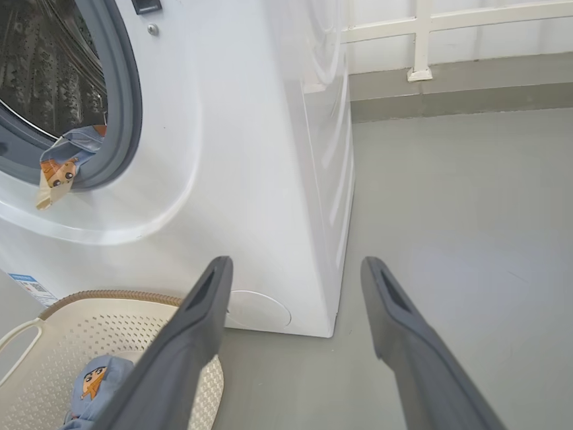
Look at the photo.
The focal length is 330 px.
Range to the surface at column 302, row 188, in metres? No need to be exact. Around 0.28 metres
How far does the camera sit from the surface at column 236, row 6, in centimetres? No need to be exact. Around 20 centimetres
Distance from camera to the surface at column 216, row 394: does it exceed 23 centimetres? Yes
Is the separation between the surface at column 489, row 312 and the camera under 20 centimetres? No
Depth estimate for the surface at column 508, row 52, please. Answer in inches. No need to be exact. Around 36 inches
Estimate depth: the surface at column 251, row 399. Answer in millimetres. Around 434 millimetres
